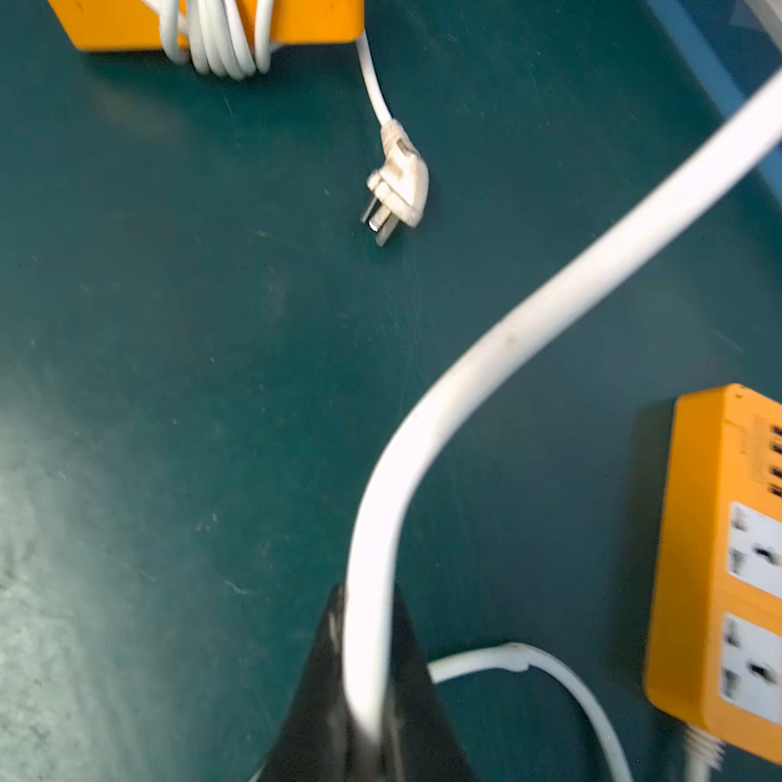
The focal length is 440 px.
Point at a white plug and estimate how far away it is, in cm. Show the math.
Pixel: (401, 180)
Edge pixels: (368, 177), (426, 193)
Size in pixels = √((426 − 368)² + (193 − 177)²) = 60 px
Physical size ≈ 3.3 cm
Distance = focal length × physical size / size in pixels = 440 × 3.3 / 60 = 24.2 cm
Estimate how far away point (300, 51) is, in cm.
28.6
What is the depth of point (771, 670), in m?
0.203
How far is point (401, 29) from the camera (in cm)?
31.2
